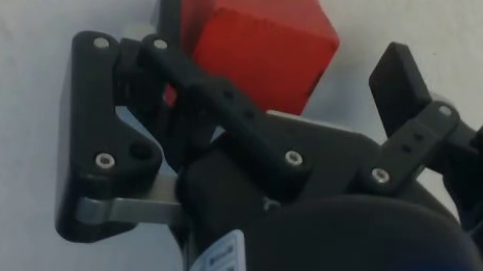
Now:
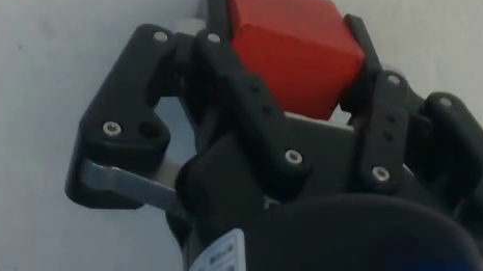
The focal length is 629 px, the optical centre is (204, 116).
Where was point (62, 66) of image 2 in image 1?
[24, 74]
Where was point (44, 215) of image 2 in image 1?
[10, 240]
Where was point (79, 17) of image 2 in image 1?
[41, 17]
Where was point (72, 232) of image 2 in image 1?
[43, 257]
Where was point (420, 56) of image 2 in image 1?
[435, 55]
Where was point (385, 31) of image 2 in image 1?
[397, 28]
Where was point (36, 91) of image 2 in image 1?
out of view
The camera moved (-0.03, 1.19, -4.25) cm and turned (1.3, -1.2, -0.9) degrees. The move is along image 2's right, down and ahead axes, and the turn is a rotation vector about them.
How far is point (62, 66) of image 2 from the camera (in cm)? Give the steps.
In image 1: (24, 74)
Lens distortion: small
With the camera's turn undone = (24, 74) rotated by (-1.3, 1.2, 0.9) degrees = (39, 86)
Disparity in x = 39 − 62 = -23 px
Pixels from centre = 39 − 204 = -165 px
Depth = (focal length × move right − pixels from centre × move ahead) / disparity = (629 × (-0.03) − (-165) × (-4.25)) / (-23) = (-18.87 − 701.25) / (-23) = -720.12 / (-23) = 31.3 cm
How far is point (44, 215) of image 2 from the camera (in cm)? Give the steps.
In image 1: (10, 240)
Lens distortion: small
With the camera's turn undone = (10, 240) rotated by (-1.3, 1.2, 0.9) degrees = (21, 251)
Disparity in y = 251 − 215 = 36 px
Pixels from centre = 251 − 116 = 135 px
Depth = (focal length × move down − pixels from centre × move ahead) / disparity = (629 × 1.19 − 135 × (-4.25)) / 36 = (748.51 − (-573.75)) / 36 = 1322.26 / 36 = 36.7 cm
